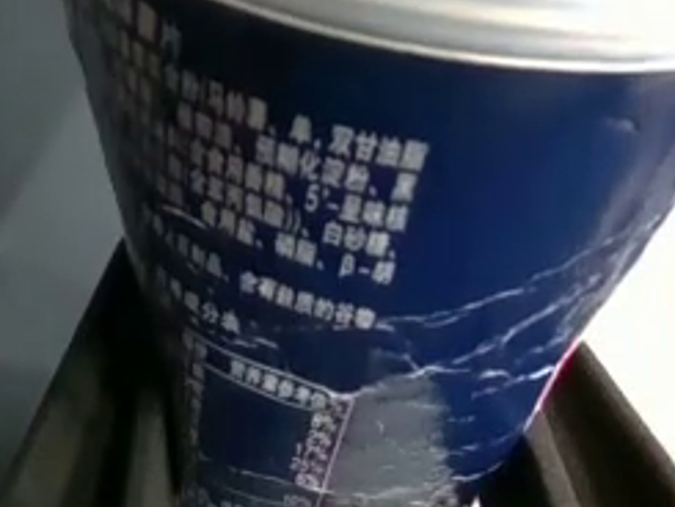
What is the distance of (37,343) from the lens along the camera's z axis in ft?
0.843

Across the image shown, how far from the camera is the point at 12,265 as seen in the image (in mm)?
272

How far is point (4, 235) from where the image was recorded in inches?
10.96

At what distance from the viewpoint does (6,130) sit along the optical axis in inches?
12.12
